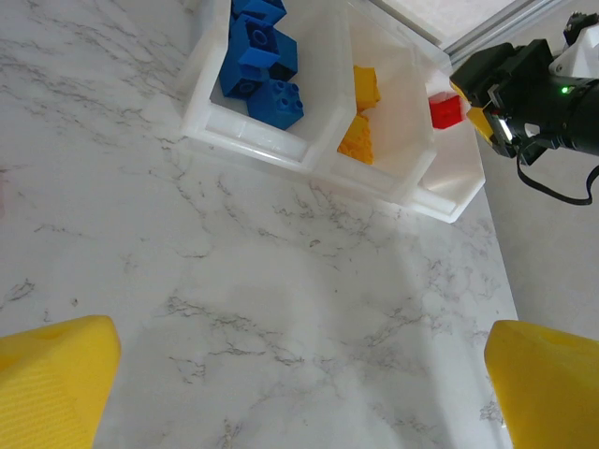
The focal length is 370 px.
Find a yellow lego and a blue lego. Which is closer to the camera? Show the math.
Yellow lego: pixel (365, 75), depth ≈ 42.4 cm
Blue lego: pixel (275, 105), depth ≈ 31.0 cm
Compare the depths: 31.0 < 42.4
Closer: blue lego
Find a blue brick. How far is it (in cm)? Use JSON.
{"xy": [240, 79], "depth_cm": 30.9}
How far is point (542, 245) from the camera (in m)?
0.61
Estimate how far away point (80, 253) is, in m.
0.22
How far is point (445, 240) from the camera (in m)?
0.51
